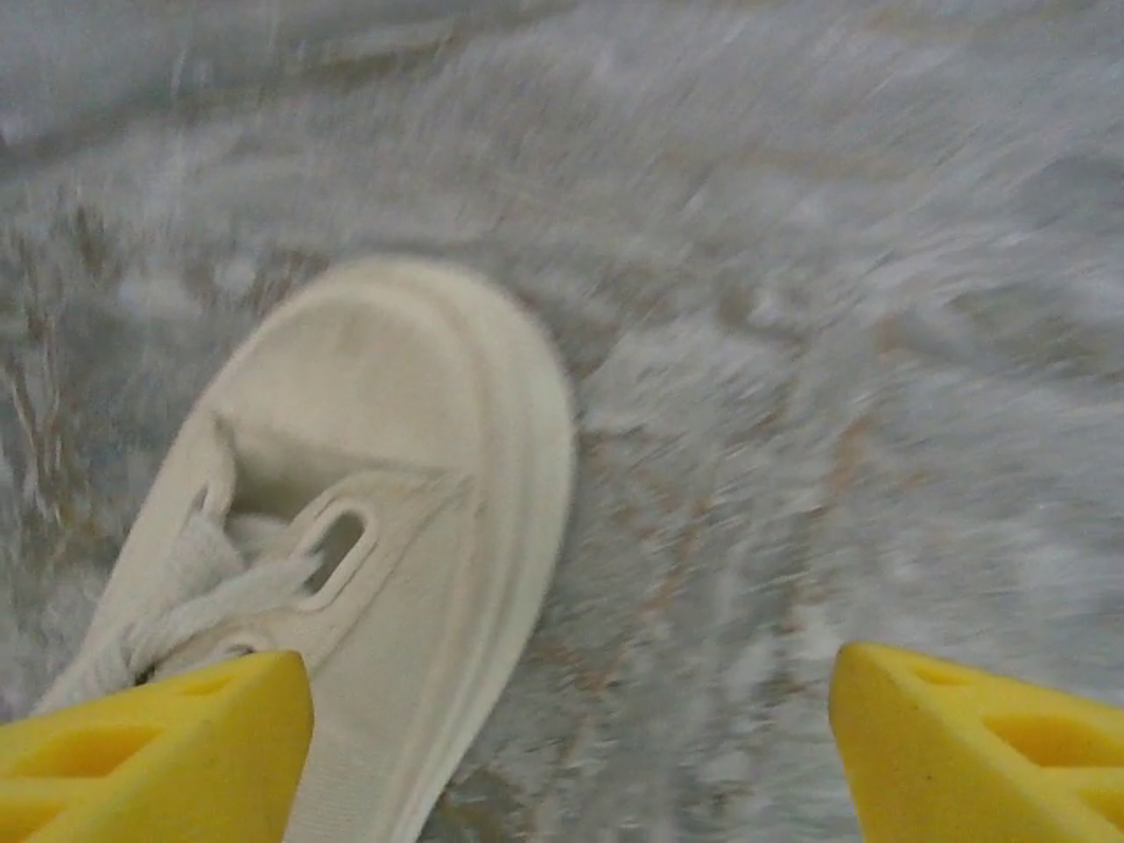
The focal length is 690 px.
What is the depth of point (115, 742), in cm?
7.2
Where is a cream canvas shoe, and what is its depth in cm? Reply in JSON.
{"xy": [357, 508], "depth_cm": 13.6}
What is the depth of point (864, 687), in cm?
8.5
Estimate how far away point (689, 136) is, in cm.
19.4
